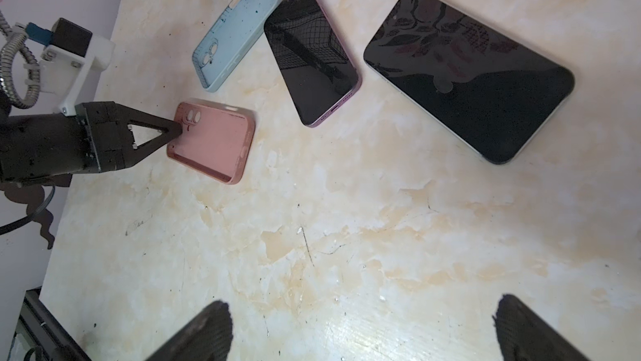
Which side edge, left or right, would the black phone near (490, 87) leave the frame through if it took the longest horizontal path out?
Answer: left
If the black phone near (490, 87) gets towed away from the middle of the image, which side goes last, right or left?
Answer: left
